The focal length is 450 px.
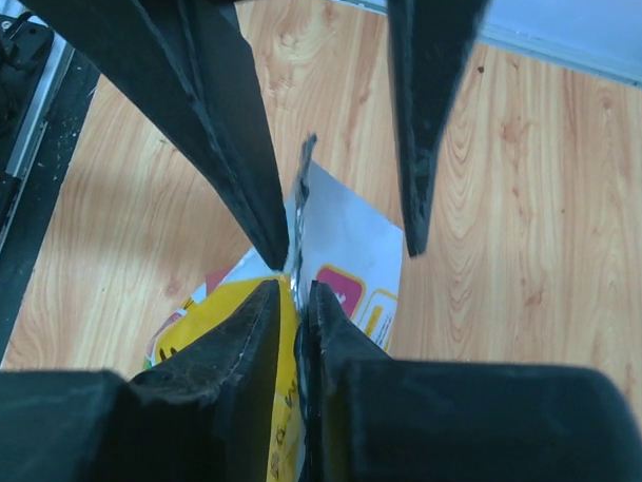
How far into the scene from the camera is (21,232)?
382mm

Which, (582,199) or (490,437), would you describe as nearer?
(490,437)

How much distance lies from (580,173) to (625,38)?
22.3 centimetres

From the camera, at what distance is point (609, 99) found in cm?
55.0

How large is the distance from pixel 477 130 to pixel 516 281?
16.8 centimetres

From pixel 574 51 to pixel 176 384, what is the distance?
2.260 feet

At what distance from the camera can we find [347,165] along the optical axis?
17.91 inches

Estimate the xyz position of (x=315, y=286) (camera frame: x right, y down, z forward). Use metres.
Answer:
(-0.002, 0.014, 0.136)

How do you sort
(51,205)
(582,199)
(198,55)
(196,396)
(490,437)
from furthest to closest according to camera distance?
(582,199) → (51,205) → (198,55) → (196,396) → (490,437)

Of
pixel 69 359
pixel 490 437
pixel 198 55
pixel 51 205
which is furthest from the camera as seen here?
pixel 51 205

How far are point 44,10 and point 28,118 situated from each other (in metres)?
0.400

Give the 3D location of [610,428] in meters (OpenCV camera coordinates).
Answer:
(0.020, 0.013, 0.032)

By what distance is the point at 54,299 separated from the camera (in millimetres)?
368

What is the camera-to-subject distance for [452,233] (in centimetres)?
46.1

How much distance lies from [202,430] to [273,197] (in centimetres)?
8.2

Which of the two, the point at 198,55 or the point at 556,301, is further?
the point at 556,301

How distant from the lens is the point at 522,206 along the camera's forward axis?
19.16 inches

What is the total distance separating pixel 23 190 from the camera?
1.291 feet

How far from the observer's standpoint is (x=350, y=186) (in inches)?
17.73

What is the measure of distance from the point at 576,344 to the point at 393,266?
0.361 m

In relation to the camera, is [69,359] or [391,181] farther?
[391,181]

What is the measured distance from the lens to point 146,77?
8.6 cm

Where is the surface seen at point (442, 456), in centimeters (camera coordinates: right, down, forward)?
(0.8, 1.4, 3.0)
